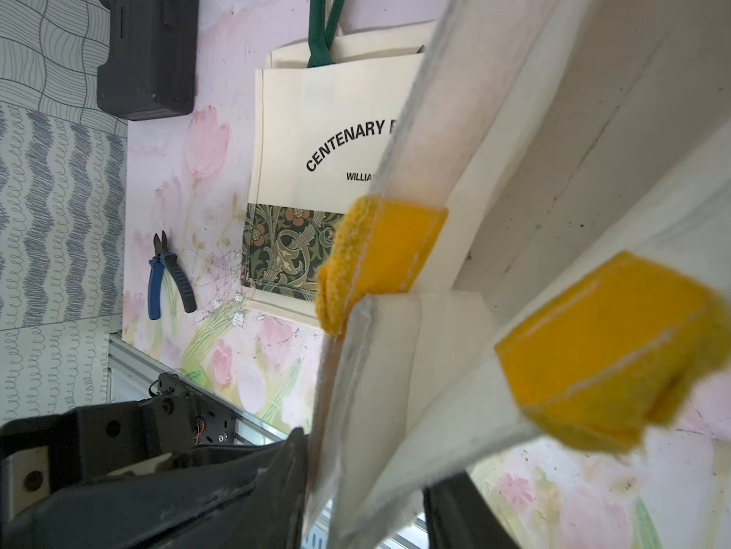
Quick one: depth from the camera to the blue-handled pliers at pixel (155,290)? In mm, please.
548 mm.

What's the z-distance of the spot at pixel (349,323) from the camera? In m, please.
0.081 m.

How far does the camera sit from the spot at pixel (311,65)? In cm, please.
33.6 cm.

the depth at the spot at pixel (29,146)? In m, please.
0.505 m.

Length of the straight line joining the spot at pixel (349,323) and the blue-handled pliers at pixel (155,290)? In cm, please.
60.1 cm.

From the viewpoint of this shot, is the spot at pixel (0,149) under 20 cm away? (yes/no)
No.

